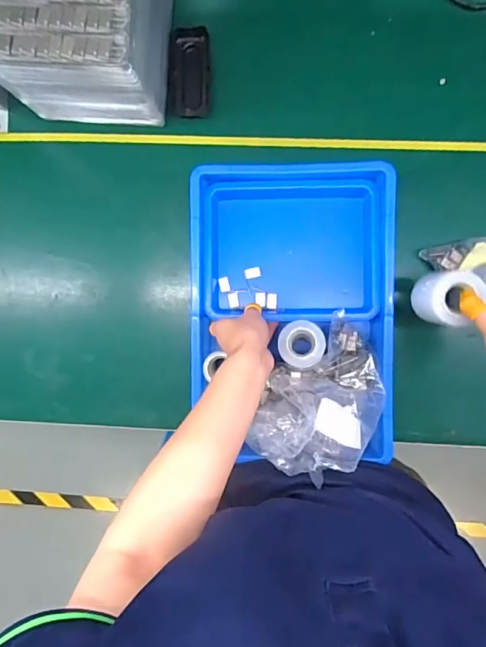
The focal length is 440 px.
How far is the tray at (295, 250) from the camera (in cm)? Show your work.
Opposite edges: (189, 240), (394, 240)
True size: about 25.5 cm
Size in the image = 394 - 189 = 205 px
Depth = focal length * true size / size in the image = 440 * 25.5 / 205 = 54.7 cm
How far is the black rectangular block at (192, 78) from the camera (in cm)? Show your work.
Opposite edges: (189, 27), (189, 118)
True size: about 12.1 cm
Size in the image = 118 - 27 = 91 px
Depth = focal length * true size / size in the image = 440 * 12.1 / 91 = 58.5 cm
